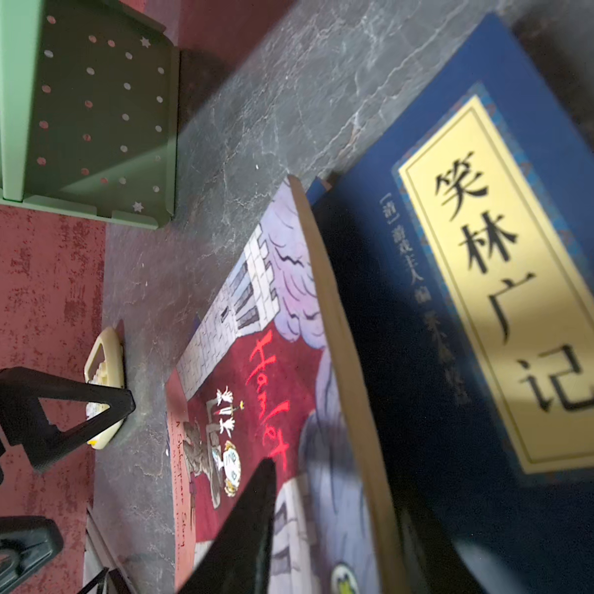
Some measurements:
Putting the yellow title label at pixel (579, 415) and the book at pixel (266, 392) in a lunchbox without changing their sideways order in the image, on which side does the book at pixel (266, 392) end up: left or right?
left
If the yellow title label at pixel (579, 415) were nudged slightly to the right from the camera's view, would the yellow title label at pixel (579, 415) and the book at pixel (266, 392) end up closer together or further apart?
further apart
